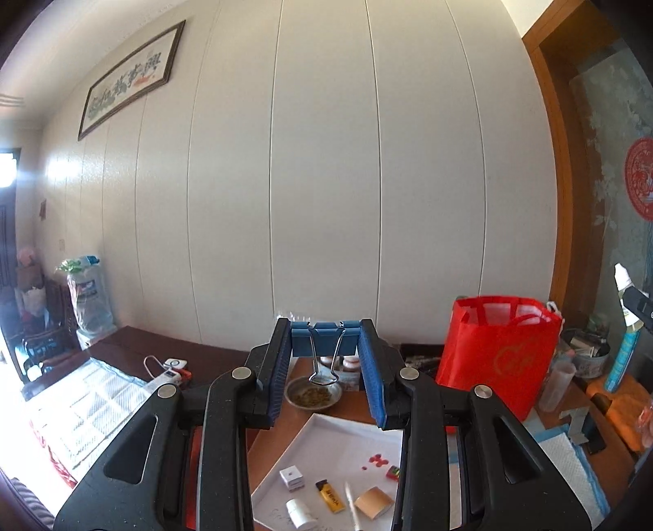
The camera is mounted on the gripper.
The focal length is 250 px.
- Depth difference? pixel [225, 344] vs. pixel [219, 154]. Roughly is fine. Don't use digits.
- Six inches
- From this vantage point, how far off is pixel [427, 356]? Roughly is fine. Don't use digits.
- Thirty-one inches
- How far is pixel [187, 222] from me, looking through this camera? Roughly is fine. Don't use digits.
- Thirty-seven inches
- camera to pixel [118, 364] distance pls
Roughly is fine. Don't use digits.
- Twenty-nine inches
